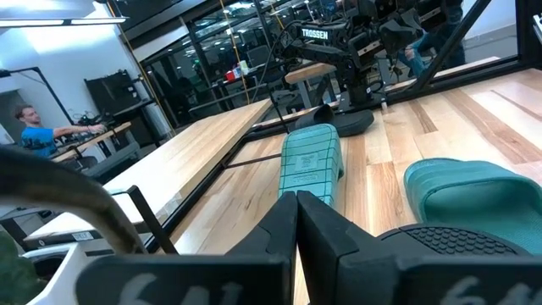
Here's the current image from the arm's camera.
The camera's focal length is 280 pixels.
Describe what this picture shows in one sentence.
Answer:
A robot's wrist camera looks over a light wooden tabletop with teal slip-on shoes on it, a black robot arm marked TROSSEN behind them, and a person in a blue shirt sitting at a desk on the left.
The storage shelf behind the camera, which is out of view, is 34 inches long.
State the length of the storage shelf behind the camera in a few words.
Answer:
34 inches
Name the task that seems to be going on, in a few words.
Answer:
Handling teal shoes with robot arms
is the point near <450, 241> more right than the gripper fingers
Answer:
Yep
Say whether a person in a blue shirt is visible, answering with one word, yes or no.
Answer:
Yes
